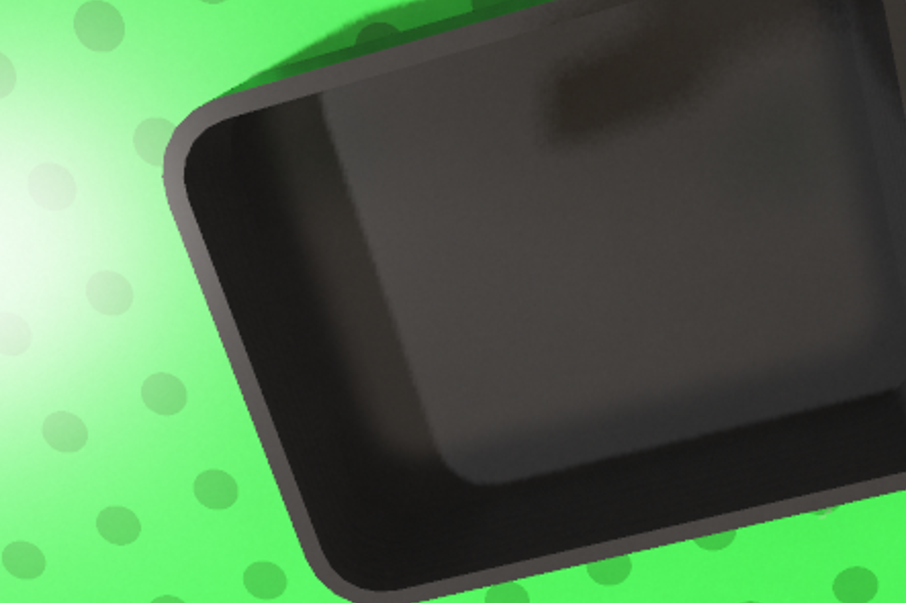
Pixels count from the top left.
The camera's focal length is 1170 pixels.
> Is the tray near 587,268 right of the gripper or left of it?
Right, that's it.
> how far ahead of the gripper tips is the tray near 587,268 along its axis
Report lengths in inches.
Around 3.5 inches to go.
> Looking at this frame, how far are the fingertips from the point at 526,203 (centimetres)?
Roughly 9.2 centimetres.
